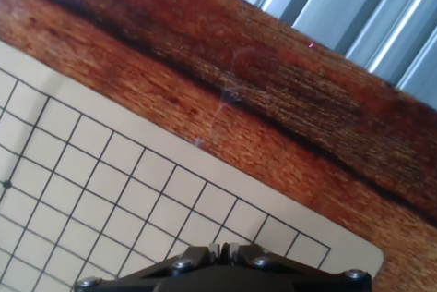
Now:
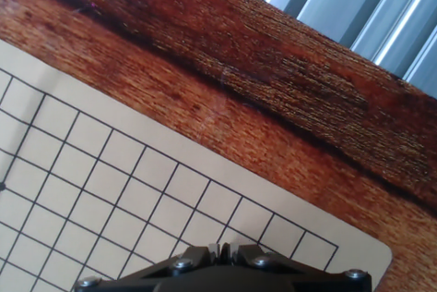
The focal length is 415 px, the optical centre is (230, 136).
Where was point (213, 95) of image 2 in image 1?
[210, 100]
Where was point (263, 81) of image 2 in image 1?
[259, 87]
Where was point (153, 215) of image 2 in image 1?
[151, 215]
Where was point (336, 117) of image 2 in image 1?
[330, 123]
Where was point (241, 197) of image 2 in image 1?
[236, 198]
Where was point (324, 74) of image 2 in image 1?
[318, 80]
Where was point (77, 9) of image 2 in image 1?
[80, 16]
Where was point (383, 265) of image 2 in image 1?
[374, 267]
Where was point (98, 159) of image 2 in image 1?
[99, 160]
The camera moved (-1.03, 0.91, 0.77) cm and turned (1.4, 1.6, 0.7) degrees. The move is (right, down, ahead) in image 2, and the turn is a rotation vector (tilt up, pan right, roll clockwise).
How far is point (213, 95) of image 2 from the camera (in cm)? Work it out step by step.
Same point in image 1: (210, 100)
Lens distortion: small
Corrected for the turn = (210, 100) rotated by (-1.4, -1.6, -0.7) degrees = (198, 110)
Parallax in x = 198 - 213 = -15 px
Pixels from centre = 198 - 230 = -32 px
Depth = (focal length * move right - pixels from centre * move ahead) / parallax = (415 * (-1.03) - (-32) * 0.77) / (-15) = (-427.45 - (-24.64)) / (-15) = -402.81 / (-15) = 26.9 cm
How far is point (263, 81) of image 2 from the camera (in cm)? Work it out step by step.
Same point in image 1: (259, 87)
Lens distortion: small
Corrected for the turn = (259, 87) rotated by (-1.4, -1.6, -0.7) degrees = (247, 97)
Parallax in x = 247 - 263 = -16 px
Pixels from centre = 247 - 230 = 17 px
Depth = (focal length * move right - pixels from centre * move ahead) / parallax = (415 * (-1.03) - 17 * 0.77) / (-16) = (-427.45 - 13.09) / (-16) = -440.54 / (-16) = 27.5 cm
